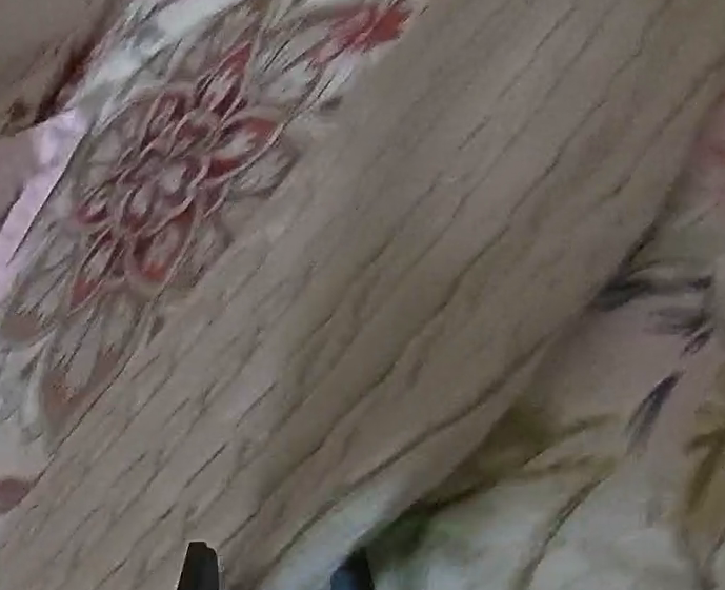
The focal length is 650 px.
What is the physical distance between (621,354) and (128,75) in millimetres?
252

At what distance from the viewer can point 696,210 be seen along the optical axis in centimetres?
10.3

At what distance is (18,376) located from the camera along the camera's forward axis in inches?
7.81

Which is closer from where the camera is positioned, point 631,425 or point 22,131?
point 631,425

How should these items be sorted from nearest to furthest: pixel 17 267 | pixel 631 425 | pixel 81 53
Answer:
pixel 631 425 → pixel 17 267 → pixel 81 53

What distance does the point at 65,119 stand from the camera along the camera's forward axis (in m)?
0.276

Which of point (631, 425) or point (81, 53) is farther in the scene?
point (81, 53)

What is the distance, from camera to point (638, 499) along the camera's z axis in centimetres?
8.4

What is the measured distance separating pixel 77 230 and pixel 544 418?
19.0 centimetres

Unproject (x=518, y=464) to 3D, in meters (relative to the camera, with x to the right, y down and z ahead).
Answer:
(0.025, 0.026, 0.099)

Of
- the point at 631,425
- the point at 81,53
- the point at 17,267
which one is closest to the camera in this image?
the point at 631,425

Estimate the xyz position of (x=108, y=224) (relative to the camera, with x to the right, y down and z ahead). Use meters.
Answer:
(-0.086, -0.026, 0.210)

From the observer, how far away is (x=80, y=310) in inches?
7.65

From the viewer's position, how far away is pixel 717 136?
106mm

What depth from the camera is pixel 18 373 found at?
0.200 meters

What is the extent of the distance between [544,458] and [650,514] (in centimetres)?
2.0

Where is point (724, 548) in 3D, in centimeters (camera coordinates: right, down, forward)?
(4.9, 3.1, 7.1)

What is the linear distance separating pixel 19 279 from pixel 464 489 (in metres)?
0.210

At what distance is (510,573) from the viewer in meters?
0.089

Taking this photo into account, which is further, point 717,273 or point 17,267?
point 17,267

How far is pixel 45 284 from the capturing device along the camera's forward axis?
219mm

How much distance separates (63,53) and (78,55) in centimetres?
1.1

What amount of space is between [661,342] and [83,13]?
37.3 cm
